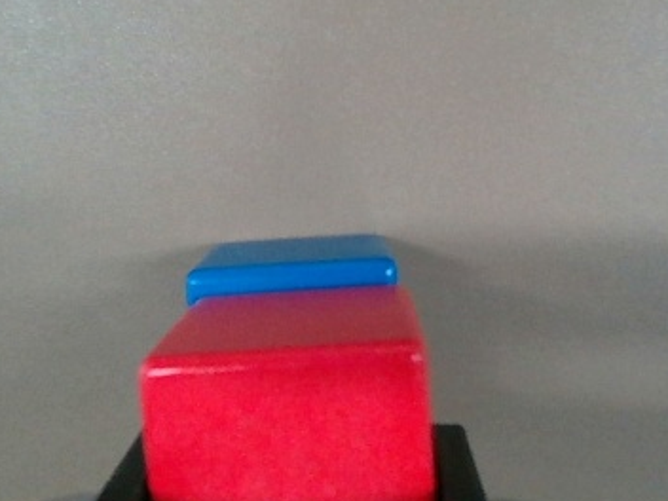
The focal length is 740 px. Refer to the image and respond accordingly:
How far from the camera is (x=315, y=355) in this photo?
126 mm

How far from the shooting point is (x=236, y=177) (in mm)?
218

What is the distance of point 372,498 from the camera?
0.13m

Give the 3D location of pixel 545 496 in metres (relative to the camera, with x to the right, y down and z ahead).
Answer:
(0.066, 0.077, 0.233)

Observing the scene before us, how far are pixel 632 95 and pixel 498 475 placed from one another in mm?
124

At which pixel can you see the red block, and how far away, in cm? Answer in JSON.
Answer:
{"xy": [283, 458], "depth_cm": 12.7}

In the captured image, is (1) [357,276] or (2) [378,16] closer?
(1) [357,276]

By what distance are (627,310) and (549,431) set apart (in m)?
0.04

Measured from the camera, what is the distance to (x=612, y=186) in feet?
0.72

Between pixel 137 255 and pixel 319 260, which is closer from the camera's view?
pixel 319 260

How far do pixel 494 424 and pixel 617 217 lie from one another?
0.243 ft

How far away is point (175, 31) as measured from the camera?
0.21 m

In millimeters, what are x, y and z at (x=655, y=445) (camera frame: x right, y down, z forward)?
(101, 61, 231)

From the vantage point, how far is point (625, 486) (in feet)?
0.76

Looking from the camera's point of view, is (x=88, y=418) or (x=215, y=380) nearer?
(x=215, y=380)

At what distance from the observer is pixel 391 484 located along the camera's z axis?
0.419 feet

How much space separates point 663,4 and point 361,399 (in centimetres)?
15.9

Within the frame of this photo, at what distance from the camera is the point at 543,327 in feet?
0.74
